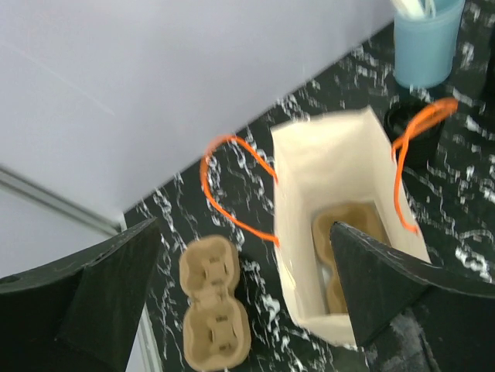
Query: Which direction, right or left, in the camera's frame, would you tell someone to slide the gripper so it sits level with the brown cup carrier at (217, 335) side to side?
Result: left
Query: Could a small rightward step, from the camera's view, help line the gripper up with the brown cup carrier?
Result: no
